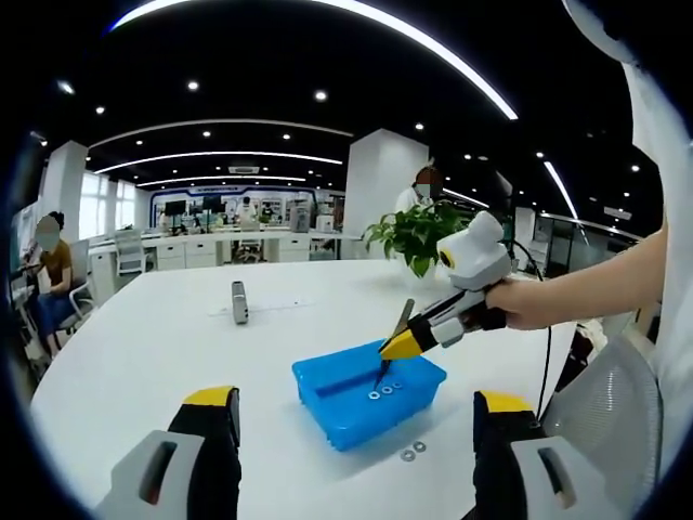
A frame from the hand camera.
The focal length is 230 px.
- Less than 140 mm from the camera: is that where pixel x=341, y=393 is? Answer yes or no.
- No.
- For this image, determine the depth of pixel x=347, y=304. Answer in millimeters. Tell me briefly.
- It's 623 mm away.
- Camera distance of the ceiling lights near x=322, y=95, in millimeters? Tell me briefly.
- I'd estimate 2224 mm.
